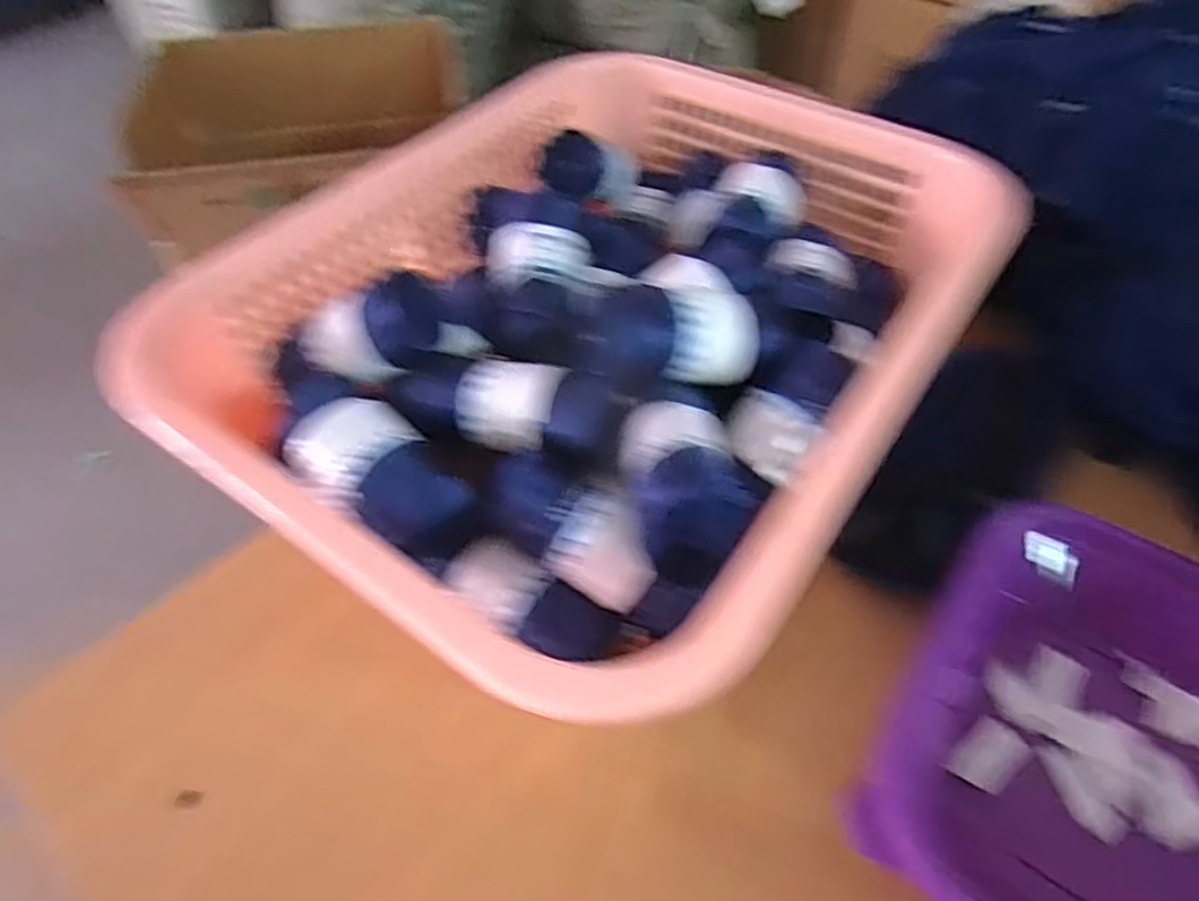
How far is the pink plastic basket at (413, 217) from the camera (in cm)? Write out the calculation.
Endpoints: (162, 279), (752, 670)
Actual span ≈ 35.4 cm
Span in the image = √((752 − 162)² + (670 − 279)²) = 708 px
Focal length ≈ 720 px
Distance from the camera = focal length × actual span ÷ span in the image = 720 × 35.4 ÷ 708 = 36.0 cm
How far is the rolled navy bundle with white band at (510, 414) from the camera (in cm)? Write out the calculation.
Endpoints: (391, 382), (621, 431)
Actual span ≈ 10.5 cm
Span in the image = √((621 − 391)² + (431 − 382)²) = 235 px
Distance from the camera = focal length × actual span ÷ span in the image = 720 × 10.5 ÷ 235 = 32.2 cm
